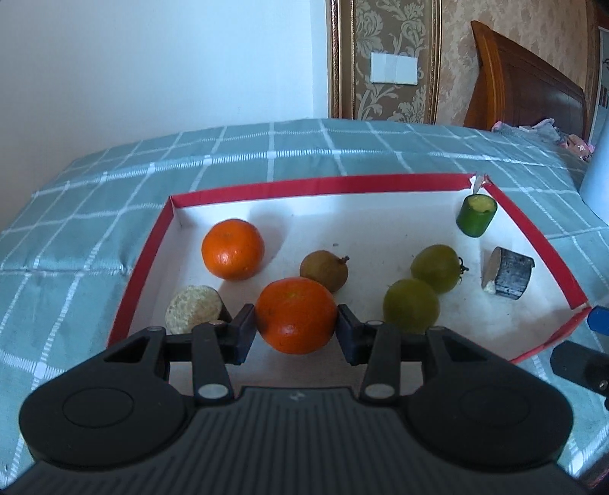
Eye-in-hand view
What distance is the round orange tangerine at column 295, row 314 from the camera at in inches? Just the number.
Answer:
5.0
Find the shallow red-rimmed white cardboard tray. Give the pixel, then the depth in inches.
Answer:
column 324, row 183, 9.9 in
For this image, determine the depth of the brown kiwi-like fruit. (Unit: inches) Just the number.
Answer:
6.9
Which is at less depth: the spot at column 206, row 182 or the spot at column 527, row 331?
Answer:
spot at column 527, row 331
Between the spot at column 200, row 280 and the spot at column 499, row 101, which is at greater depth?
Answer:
spot at column 499, row 101
